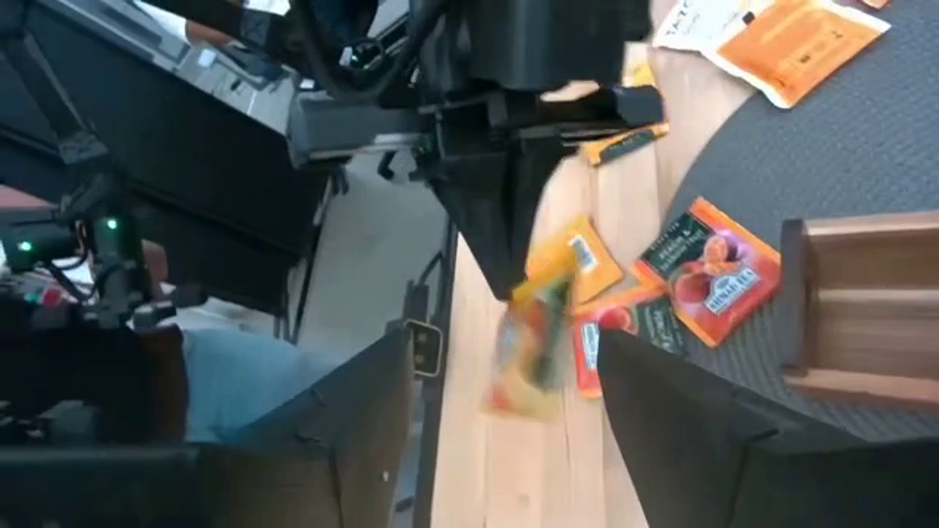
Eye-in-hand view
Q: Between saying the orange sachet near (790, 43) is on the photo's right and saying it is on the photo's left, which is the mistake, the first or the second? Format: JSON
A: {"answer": "the second"}
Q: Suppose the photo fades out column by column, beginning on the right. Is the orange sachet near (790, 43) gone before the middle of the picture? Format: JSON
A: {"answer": "yes"}
